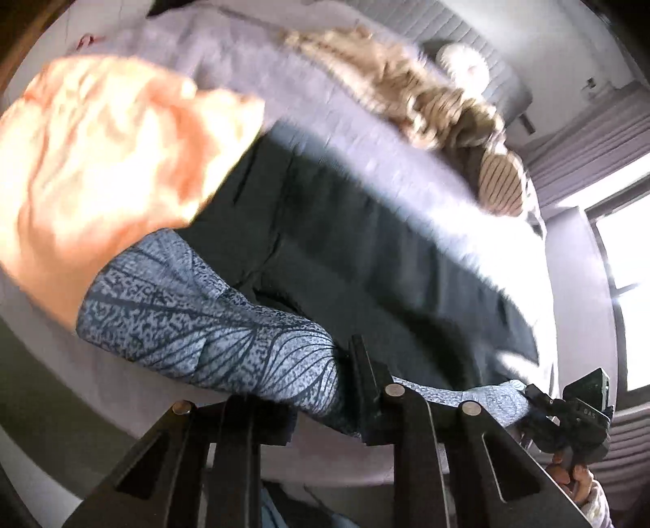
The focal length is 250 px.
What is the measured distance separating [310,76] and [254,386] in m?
0.550

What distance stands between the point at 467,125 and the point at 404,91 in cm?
18.1

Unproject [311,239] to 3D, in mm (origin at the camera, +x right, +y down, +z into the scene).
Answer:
(-15, -37, 247)

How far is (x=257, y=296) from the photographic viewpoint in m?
0.181

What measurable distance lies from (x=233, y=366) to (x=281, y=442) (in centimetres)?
3.1

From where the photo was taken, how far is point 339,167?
0.317 m

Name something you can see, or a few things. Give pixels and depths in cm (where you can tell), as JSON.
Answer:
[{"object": "orange garment", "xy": [102, 154]}, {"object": "blue-grey leaf-patterned fabric", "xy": [211, 325]}, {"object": "white fan", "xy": [463, 61]}, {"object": "bed", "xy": [317, 106], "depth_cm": 36.1}, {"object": "pants", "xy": [366, 260], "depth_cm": 27.9}]

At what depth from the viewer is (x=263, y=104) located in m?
0.305

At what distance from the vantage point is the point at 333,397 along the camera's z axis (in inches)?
3.45

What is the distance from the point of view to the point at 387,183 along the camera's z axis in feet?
1.249

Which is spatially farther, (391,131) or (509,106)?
(509,106)

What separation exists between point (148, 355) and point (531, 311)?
0.870 m

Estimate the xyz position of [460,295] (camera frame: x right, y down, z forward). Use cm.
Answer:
(22.3, 3.1, 37.8)

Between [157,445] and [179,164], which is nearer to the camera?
[157,445]

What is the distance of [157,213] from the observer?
177 mm

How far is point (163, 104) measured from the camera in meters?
0.206

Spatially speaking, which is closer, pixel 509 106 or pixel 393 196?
pixel 393 196

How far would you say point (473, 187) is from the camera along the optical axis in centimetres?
54.6
